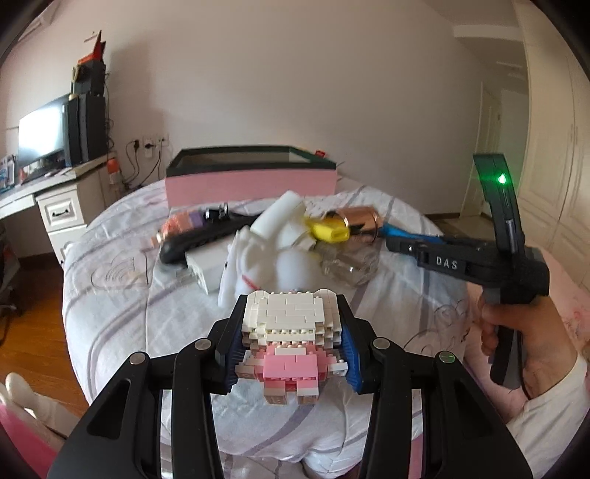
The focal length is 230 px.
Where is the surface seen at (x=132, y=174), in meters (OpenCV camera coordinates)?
(-0.988, -0.427, 1.144)

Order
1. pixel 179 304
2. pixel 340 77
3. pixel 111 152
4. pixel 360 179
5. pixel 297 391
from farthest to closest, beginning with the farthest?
pixel 360 179 → pixel 340 77 → pixel 111 152 → pixel 179 304 → pixel 297 391

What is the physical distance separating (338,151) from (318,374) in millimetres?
1716

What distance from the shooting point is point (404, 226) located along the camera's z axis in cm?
29.5

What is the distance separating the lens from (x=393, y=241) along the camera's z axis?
0.222m

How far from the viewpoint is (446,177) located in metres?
2.161

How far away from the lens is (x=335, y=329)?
3.45 inches

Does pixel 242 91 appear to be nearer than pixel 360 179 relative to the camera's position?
Yes

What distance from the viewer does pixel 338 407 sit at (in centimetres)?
9.6

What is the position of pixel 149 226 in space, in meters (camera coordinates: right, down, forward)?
(-0.173, -0.019, 0.242)

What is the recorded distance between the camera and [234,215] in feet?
0.700

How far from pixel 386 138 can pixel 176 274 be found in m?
1.969

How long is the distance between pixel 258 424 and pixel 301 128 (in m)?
1.582

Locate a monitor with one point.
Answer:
[44,136]

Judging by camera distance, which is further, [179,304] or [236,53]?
[236,53]

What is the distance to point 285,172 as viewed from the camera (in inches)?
13.94

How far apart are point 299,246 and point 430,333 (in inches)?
5.13

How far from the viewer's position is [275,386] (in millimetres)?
68
